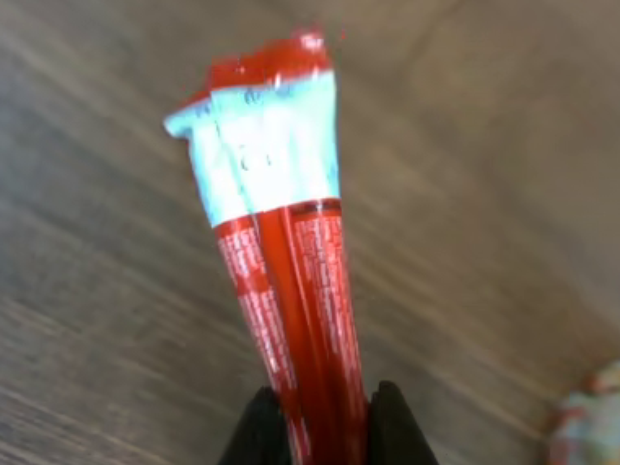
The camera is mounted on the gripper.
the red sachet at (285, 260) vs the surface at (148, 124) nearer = red sachet at (285, 260)
